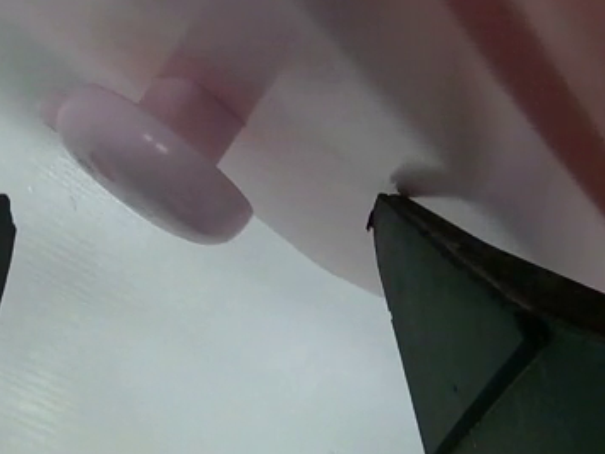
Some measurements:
**Question:** How far are the pincers' tips from the round pale-pink stud seen at (157, 164)?
(A) 0.5 inches
(B) 0.9 inches
(C) 0.2 inches
(D) 1.8 inches
**Answer:** B

